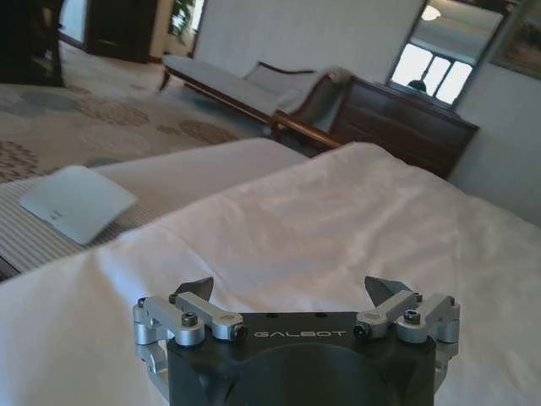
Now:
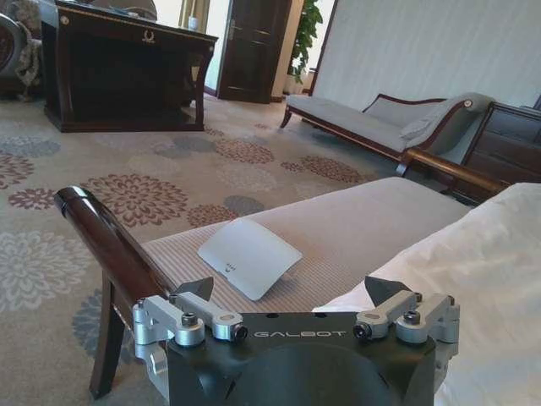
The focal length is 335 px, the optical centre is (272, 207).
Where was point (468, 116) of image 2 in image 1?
[334, 88]
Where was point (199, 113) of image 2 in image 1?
[56, 66]
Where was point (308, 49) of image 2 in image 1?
[190, 7]
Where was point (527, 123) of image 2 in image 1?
[379, 97]
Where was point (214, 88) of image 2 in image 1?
[80, 40]
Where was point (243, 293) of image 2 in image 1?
[72, 239]
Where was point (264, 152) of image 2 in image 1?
[138, 115]
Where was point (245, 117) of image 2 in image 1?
[118, 77]
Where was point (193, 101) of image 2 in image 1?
[49, 51]
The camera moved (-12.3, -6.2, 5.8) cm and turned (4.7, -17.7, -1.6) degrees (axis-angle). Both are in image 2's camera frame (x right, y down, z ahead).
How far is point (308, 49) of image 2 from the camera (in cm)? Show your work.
Match in image 1: (190, 7)
Lens distortion: small
Without the rotation = (190, 7) rotated by (-4.7, 17.7, 1.6) degrees = (301, 46)
Shift in x = 301 - 308 = -7 px, too small to triangulate
Estimated depth: about 521.4 cm
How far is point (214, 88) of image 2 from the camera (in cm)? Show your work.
Match in image 1: (80, 40)
Lens distortion: small
Without the rotation = (80, 40) rotated by (-4.7, 17.7, 1.6) degrees = (208, 86)
Shift in x = 208 - 214 = -6 px, too small to triangulate
Estimated depth: about 445.4 cm
